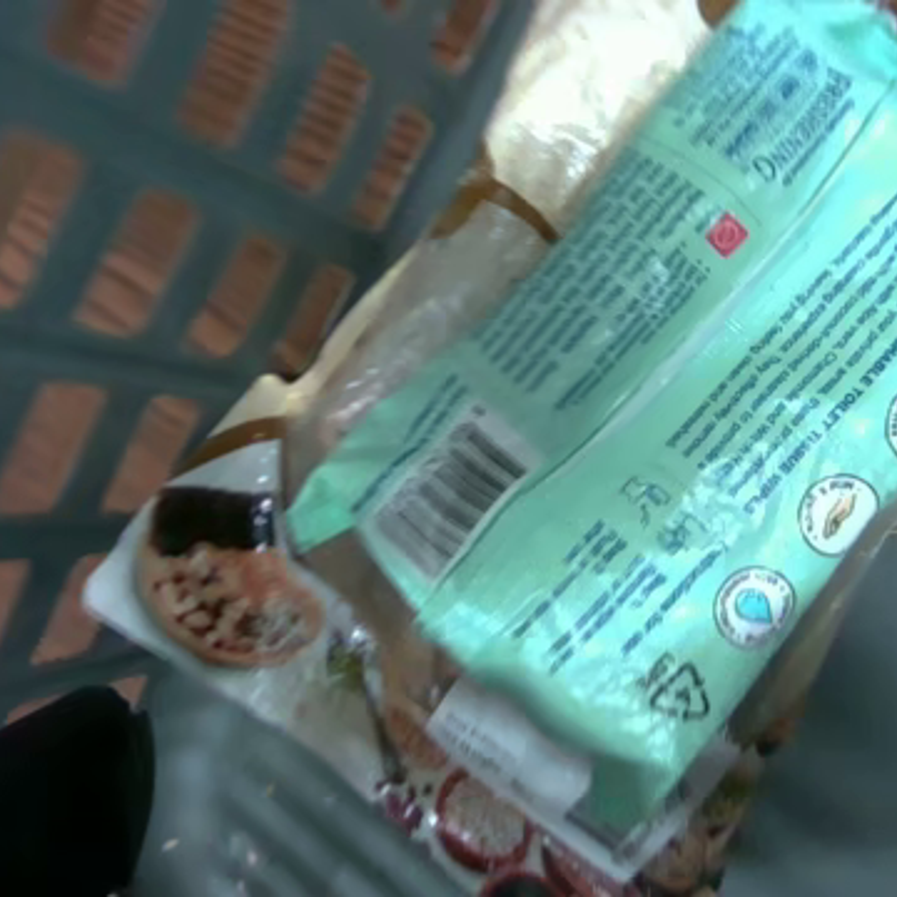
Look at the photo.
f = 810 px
the teal packet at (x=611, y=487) offset from the gripper tips along pointing direction (centimeters) = 3.9
up-down alignment to the teal packet, tool frame (centimeters; count down as positive) = -1.2
the teal packet left-right relation to gripper = right
